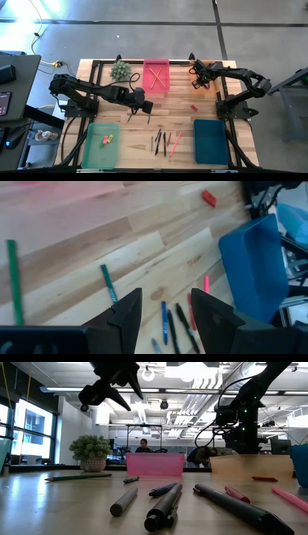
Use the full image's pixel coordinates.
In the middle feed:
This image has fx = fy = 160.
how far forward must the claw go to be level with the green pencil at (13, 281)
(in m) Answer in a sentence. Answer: Counting only the direction the gripper points, the green pencil at (13, 281) is ahead of the jaw tips by 0.074 m.
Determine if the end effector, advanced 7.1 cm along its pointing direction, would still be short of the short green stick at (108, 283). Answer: yep
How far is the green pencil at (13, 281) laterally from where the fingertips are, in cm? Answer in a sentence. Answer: To be in line with the green pencil at (13, 281), the fingertips should slide 18.2 cm to the left.
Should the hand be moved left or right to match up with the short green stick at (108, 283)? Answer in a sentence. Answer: For alignment with the short green stick at (108, 283), the direction of travel is left.
